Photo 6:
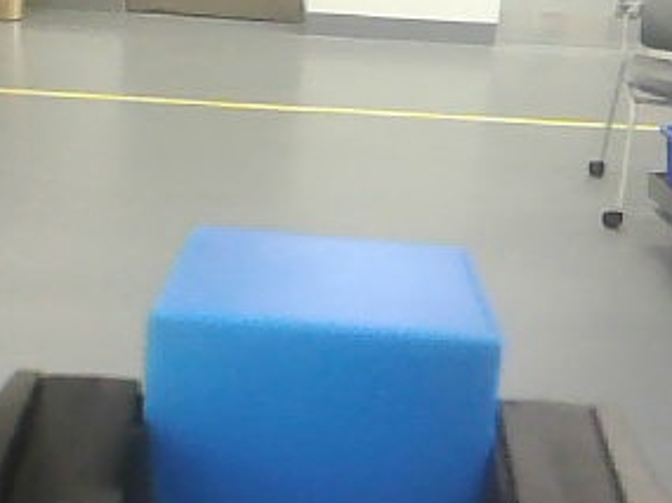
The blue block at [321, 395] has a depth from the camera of 0.10 m.
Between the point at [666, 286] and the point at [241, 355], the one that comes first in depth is the point at [241, 355].
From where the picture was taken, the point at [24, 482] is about 0.10 m away.
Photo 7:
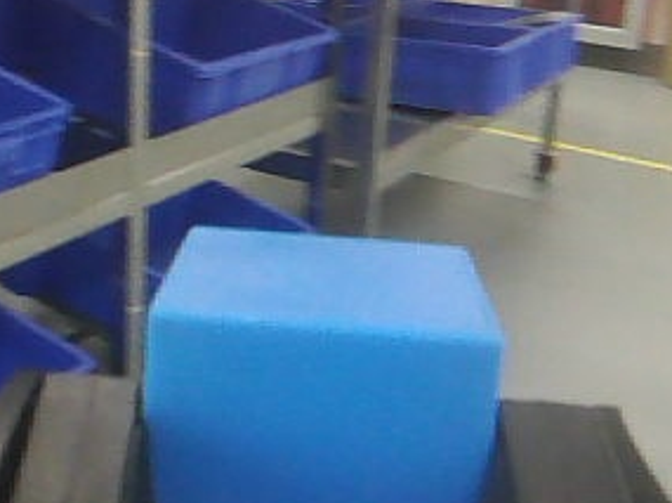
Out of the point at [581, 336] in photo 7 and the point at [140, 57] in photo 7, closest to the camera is the point at [140, 57] in photo 7.
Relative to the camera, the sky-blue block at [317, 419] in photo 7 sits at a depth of 0.11 m.
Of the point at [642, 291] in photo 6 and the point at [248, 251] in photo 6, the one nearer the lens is the point at [248, 251] in photo 6.
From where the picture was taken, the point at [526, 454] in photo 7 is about 0.10 m away.
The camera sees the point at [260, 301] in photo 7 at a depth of 0.11 m.
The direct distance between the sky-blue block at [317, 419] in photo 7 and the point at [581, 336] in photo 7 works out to 2.74 m.
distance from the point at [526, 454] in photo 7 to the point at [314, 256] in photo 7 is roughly 0.03 m
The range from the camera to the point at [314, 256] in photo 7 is 0.12 m.
